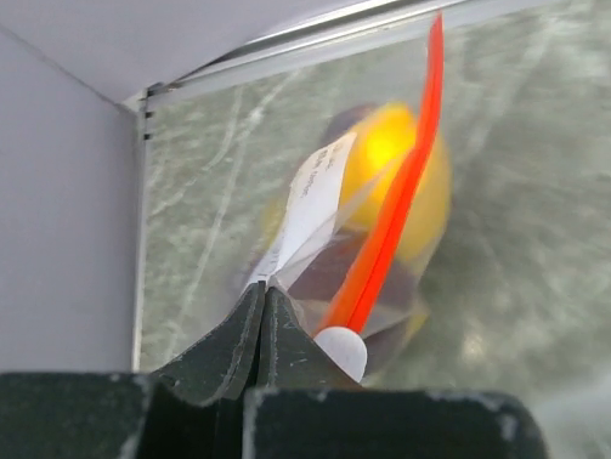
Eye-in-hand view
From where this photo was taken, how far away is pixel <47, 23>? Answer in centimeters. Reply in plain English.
It's roughly 46.0 centimetres from the lens.
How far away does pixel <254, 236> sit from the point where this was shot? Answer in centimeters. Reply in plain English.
Looks like 46.7 centimetres.
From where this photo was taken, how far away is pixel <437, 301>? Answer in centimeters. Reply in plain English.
It's roughly 39.1 centimetres from the lens.
